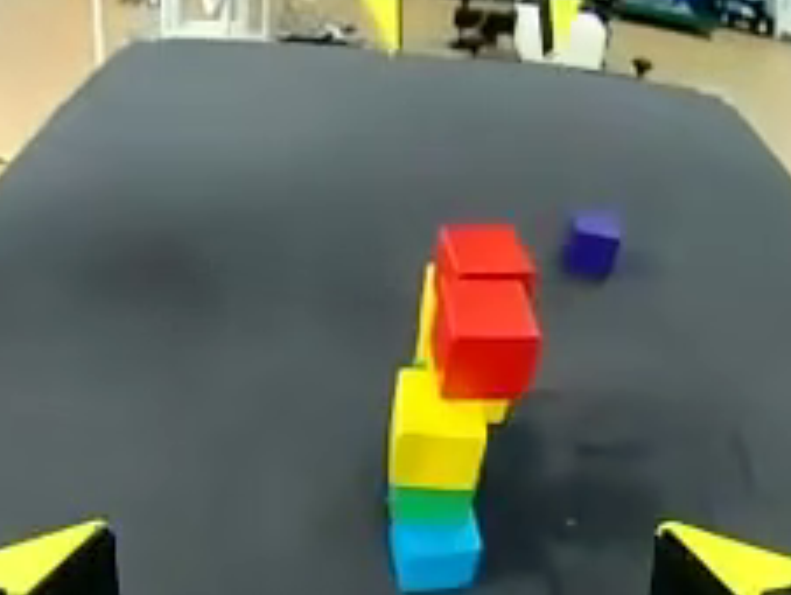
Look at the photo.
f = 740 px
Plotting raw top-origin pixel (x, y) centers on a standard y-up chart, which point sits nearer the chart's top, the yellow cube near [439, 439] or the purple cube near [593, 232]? the yellow cube
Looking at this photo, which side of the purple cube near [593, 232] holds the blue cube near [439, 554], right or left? left
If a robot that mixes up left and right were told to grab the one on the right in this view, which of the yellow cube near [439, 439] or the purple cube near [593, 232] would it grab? the yellow cube
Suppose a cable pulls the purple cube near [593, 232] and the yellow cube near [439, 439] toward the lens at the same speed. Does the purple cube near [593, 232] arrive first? no
